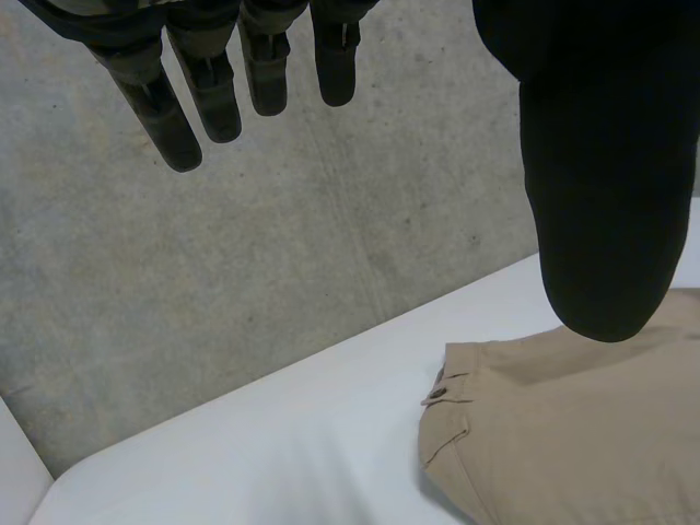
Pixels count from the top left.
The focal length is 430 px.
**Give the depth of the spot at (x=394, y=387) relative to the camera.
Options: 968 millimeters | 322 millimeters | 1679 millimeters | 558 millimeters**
558 millimeters

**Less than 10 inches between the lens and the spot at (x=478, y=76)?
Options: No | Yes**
No

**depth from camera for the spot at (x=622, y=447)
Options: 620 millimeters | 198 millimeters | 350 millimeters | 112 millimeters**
350 millimeters

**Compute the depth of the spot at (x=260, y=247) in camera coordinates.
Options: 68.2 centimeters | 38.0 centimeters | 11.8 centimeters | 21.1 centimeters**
68.2 centimeters

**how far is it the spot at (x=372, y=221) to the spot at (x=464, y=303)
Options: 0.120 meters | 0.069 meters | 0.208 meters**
0.208 meters

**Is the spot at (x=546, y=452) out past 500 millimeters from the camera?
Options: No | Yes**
No

